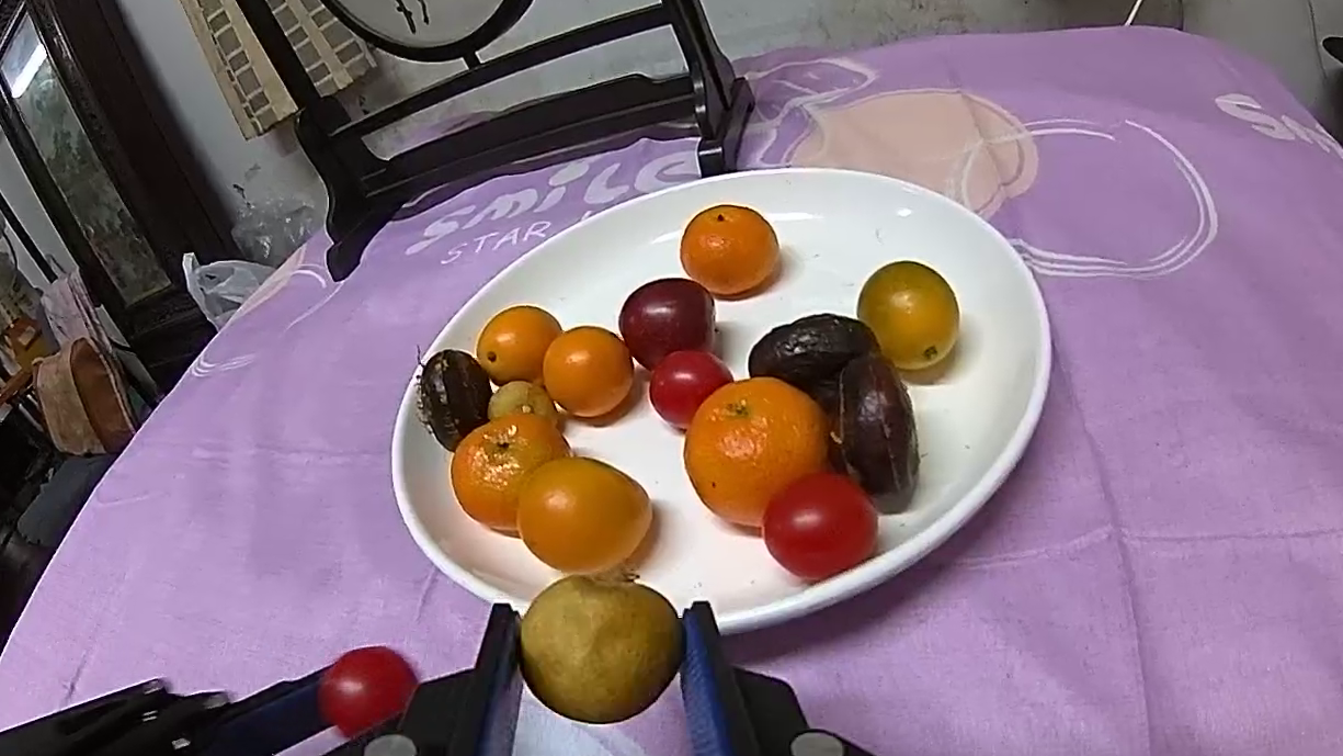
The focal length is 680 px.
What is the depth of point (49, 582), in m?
0.380
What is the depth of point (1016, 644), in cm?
15.3
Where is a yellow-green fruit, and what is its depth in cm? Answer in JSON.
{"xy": [599, 640], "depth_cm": 10.8}
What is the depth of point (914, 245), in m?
0.264
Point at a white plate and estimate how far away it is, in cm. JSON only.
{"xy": [842, 224], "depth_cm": 29.6}
